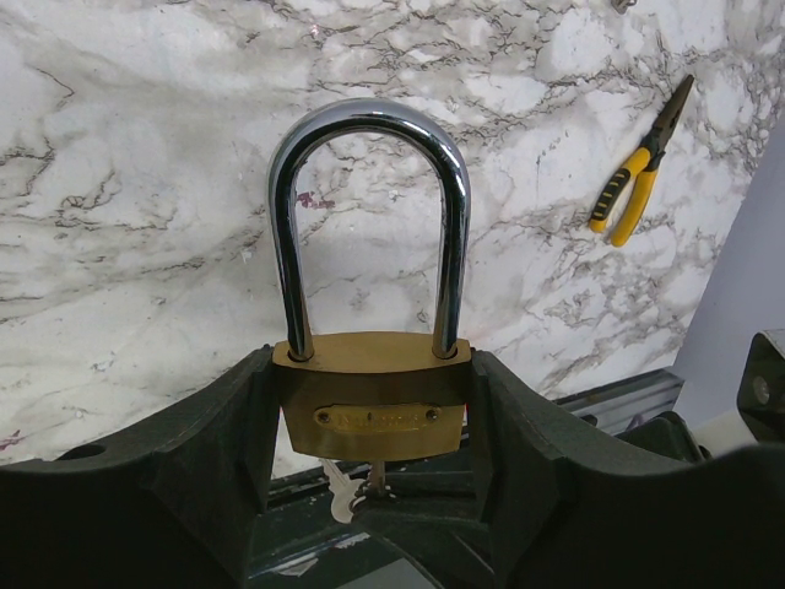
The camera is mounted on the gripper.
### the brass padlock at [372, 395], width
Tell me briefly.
1.8 in wide.

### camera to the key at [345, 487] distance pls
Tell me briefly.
The depth is 7.8 in.

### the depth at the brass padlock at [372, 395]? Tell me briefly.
About 5.4 in.

